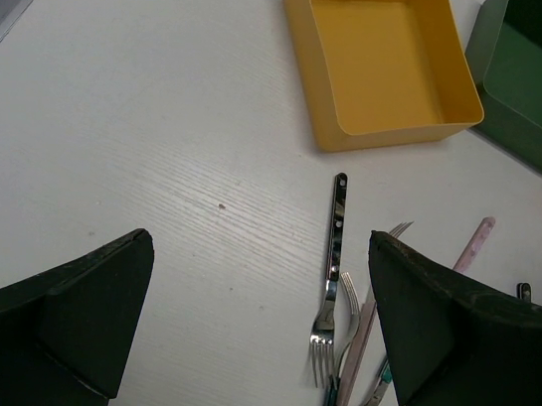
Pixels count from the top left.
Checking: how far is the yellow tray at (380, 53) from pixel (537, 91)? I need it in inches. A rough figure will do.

Estimated: 10 inches.

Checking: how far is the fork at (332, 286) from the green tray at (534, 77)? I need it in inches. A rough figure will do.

Estimated: 17 inches.

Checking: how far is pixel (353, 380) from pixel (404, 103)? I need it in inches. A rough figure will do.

Estimated: 12 inches.

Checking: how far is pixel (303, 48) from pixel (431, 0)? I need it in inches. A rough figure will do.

Estimated: 7 inches.

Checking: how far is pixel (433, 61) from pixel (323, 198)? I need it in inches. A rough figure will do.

Estimated: 9 inches.

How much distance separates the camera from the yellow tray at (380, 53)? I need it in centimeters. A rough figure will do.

The depth is 47 centimeters.

